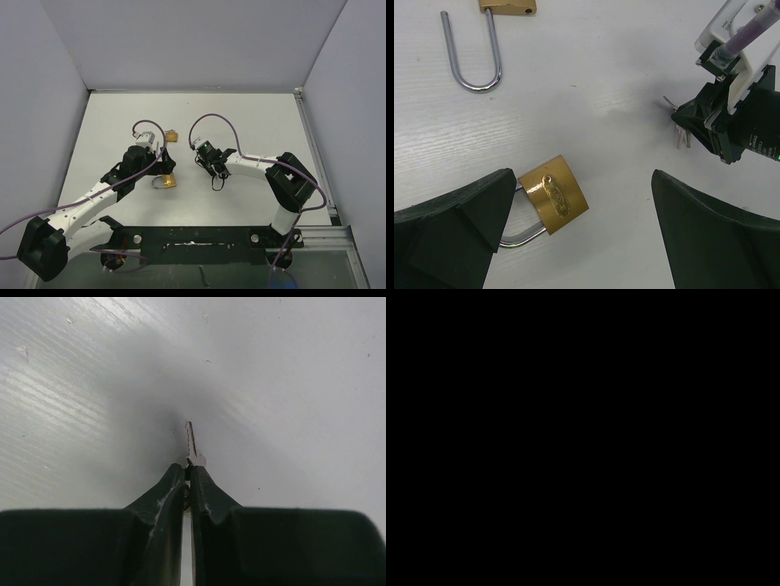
Of the key seen at <191, 441> and the point at <352, 419>, the more remote from the camera is the point at <352, 419>.
The point at <188, 453> appears at a camera distance of 0.153 metres.
Between the point at <352, 419> and the key seen at <191, 441>, the distance is 0.128 metres.
Relative to the camera, the point at <369, 498> sits at a depth of 0.217 metres.
The distance separating the point at <338, 431> and the point at <71, 437> is roughly 0.186 metres.
The distance between the camera and the point at <230, 341> comes out to 0.135 metres.
